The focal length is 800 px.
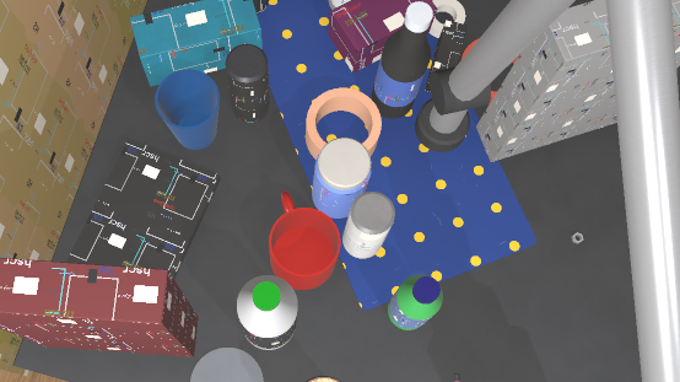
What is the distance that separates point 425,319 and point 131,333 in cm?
35.0

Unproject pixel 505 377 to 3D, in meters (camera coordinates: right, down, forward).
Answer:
(0.212, 0.240, 1.030)

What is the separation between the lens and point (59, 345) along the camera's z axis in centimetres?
97.7

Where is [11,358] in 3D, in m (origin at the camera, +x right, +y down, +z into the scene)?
(-0.620, 0.315, 1.473)

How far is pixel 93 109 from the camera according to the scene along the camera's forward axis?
158.1 centimetres

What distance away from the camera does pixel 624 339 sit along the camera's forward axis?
1057 millimetres

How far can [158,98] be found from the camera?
1008 mm

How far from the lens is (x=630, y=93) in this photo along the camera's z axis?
1.893ft

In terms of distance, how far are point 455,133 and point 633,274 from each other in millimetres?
497

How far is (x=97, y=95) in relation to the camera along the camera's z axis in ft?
5.186

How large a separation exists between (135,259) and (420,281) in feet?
1.227

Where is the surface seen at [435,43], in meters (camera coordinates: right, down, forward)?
(0.136, -0.211, 1.168)

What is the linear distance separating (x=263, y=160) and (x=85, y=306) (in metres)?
0.416

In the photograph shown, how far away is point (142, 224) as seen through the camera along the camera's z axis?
103.9cm

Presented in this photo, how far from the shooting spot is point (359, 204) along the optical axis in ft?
3.100

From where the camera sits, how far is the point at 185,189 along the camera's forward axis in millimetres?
1058
